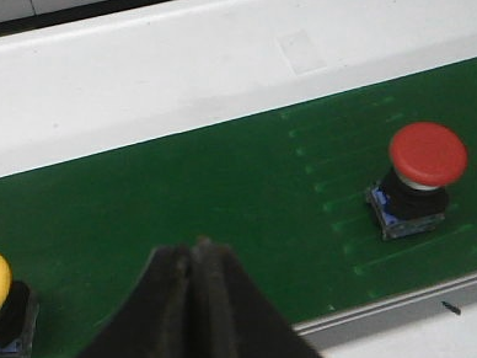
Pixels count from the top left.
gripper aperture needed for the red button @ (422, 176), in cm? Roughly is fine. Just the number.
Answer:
4
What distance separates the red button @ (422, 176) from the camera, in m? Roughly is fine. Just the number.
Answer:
0.32
